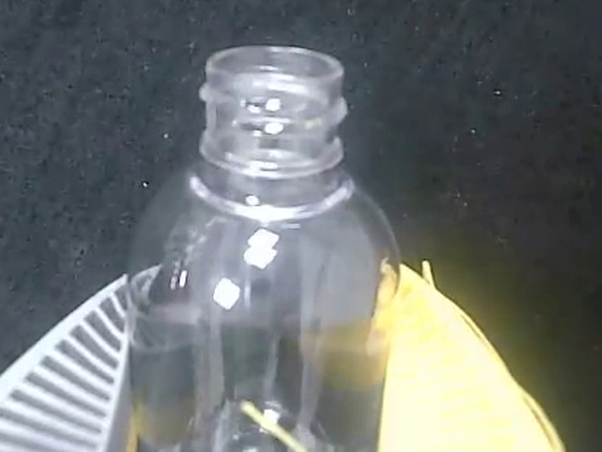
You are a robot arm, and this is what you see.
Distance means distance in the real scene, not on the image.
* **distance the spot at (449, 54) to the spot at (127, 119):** 84 mm
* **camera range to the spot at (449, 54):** 172 mm
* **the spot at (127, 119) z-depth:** 163 mm
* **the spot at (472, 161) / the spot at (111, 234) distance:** 93 mm
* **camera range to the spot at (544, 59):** 175 mm
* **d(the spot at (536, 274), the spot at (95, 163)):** 115 mm
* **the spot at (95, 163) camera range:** 163 mm
